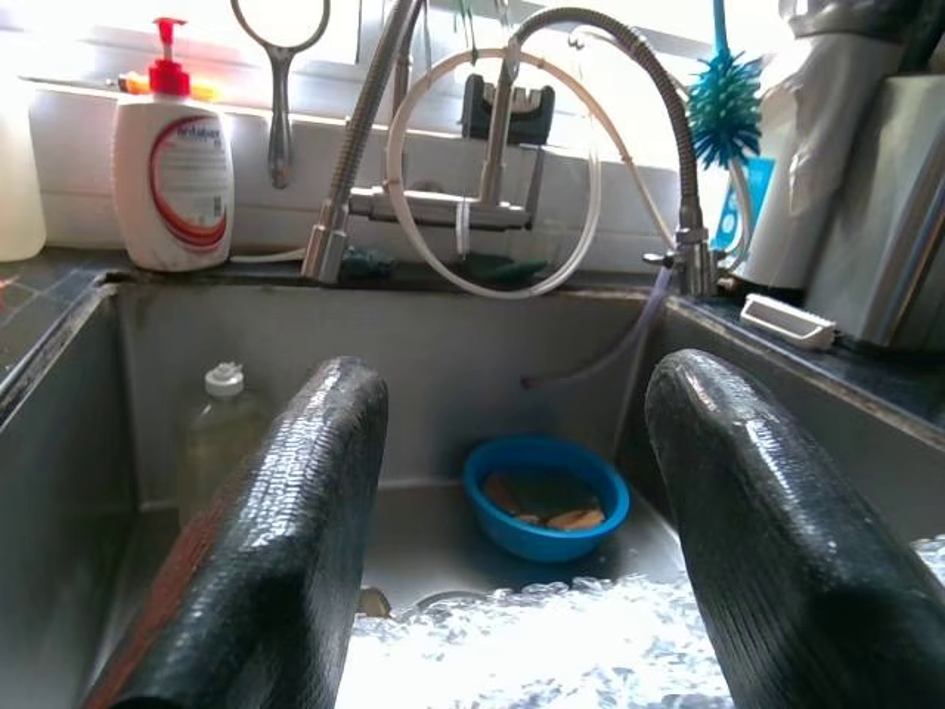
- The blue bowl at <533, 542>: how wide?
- ~15.8 centimetres.
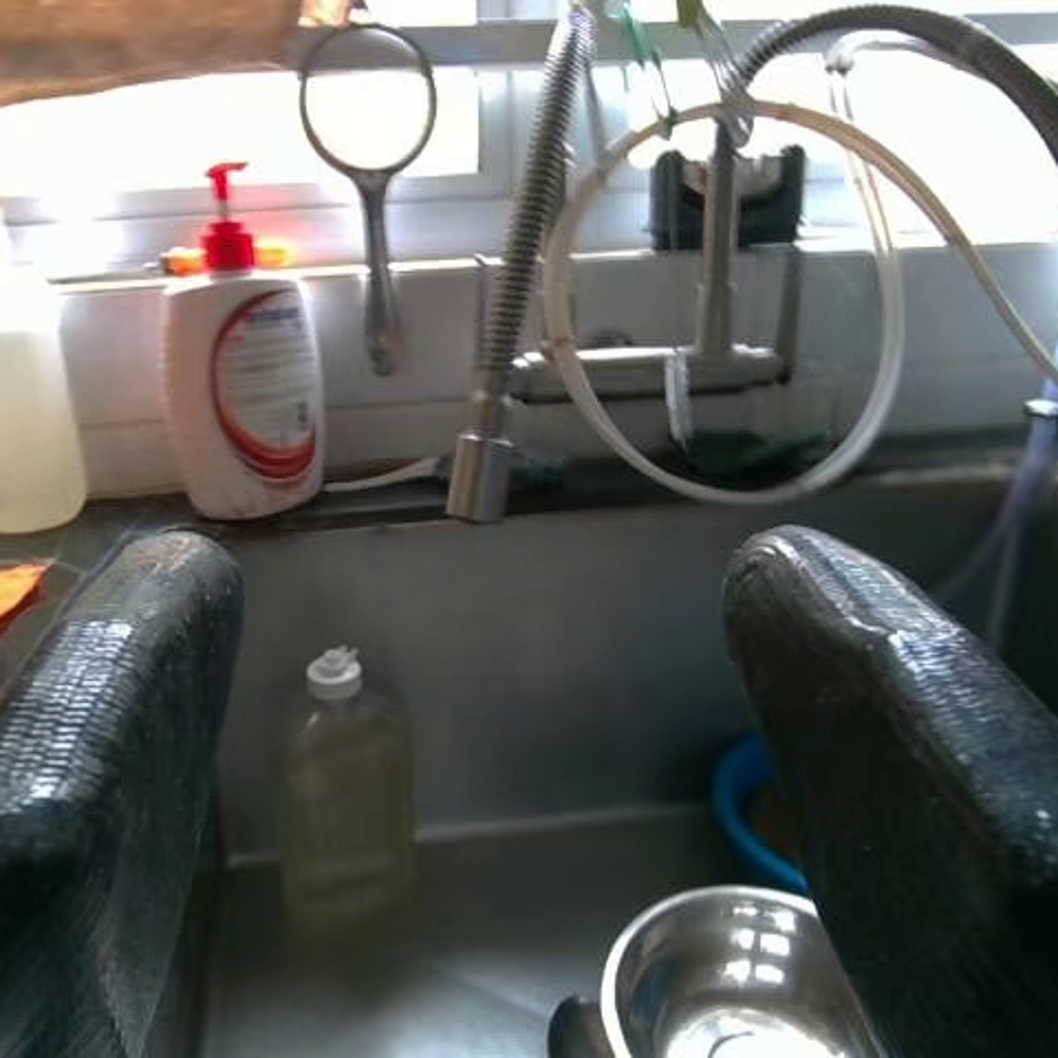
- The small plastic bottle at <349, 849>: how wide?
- ~7.2 centimetres.
